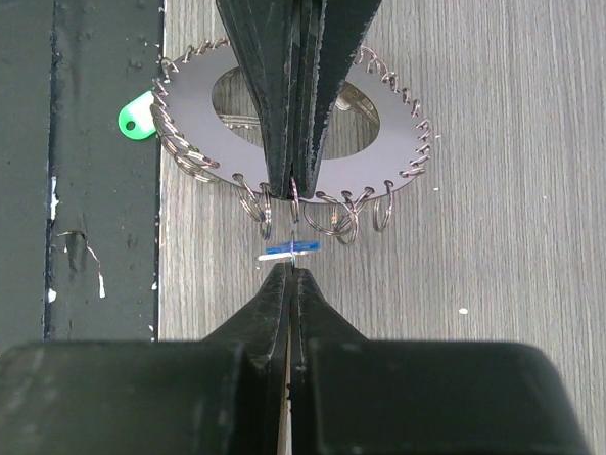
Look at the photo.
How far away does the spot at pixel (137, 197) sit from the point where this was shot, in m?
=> 0.232 m
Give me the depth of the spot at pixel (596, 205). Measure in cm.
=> 27.5 cm
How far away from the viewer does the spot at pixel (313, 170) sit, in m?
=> 0.137 m
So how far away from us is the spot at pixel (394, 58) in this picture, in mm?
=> 259 mm
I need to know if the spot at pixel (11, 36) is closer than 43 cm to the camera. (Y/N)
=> Y
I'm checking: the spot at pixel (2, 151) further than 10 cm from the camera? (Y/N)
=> Y
